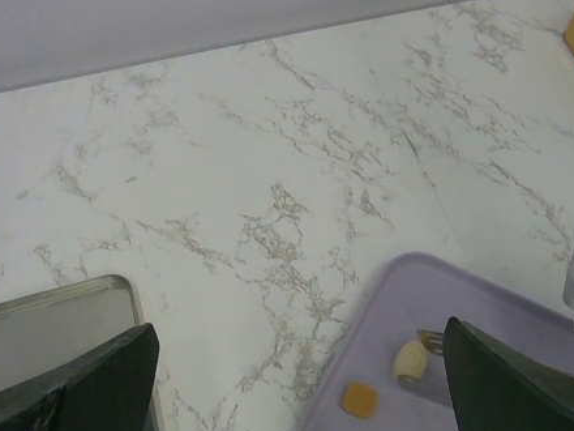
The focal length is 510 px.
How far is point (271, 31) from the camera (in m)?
0.64
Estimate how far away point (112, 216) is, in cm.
50.6
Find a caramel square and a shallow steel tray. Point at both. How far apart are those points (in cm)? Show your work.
Caramel square: at (360, 402), depth ≈ 40.7 cm
Shallow steel tray: at (24, 350), depth ≈ 43.9 cm
Difference across the image ≈ 29.0 cm
Depth difference = 43.9 - 40.7 = 3.2 cm
Total distance = sqrt(difference across the image^2 + depth difference^2) = sqrt(29.0^2 + 3.2^2) = 29.2 cm
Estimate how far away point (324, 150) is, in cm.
54.5
